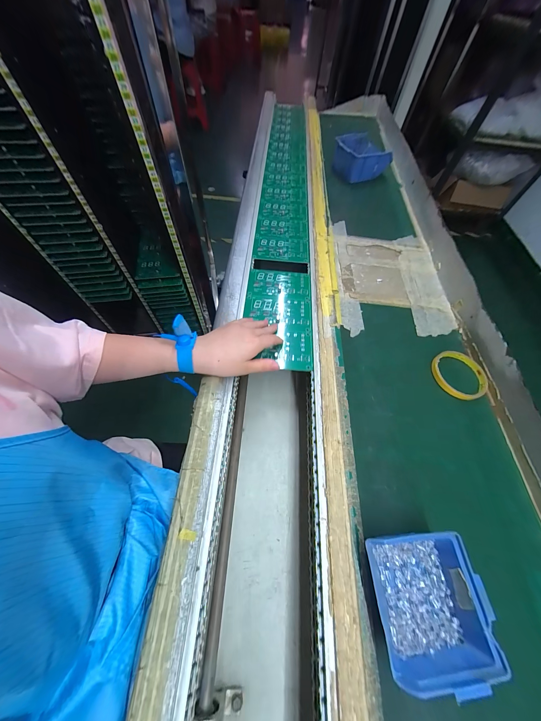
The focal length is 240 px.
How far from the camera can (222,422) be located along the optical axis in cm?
33.6

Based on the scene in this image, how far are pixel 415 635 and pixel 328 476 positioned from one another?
154 mm

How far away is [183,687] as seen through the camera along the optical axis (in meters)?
0.22

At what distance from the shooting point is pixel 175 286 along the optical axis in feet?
2.42

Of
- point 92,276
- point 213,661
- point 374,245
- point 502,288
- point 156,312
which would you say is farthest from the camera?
point 502,288

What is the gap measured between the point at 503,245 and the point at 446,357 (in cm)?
208.8

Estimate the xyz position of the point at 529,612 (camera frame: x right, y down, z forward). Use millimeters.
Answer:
(278, 271, 257)

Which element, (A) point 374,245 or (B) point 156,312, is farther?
(B) point 156,312

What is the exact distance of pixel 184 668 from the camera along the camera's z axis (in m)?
0.22

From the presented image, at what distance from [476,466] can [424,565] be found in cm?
15.1

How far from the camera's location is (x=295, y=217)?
61.0cm

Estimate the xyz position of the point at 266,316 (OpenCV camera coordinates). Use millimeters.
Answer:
(-8, -81, 440)

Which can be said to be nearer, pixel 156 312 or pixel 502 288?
pixel 156 312

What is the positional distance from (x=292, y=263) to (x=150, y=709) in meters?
0.62

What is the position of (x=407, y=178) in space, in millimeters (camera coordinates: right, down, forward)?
(385, -513, 672)

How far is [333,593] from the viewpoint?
252mm

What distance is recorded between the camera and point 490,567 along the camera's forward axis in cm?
27.4

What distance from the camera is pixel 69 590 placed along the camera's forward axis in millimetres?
218

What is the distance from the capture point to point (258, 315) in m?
0.44

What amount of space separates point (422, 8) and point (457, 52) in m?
0.37

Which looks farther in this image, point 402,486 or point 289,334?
point 289,334

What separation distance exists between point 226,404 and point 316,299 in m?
0.26

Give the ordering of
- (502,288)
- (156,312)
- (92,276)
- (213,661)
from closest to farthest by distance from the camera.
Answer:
(213,661)
(92,276)
(156,312)
(502,288)
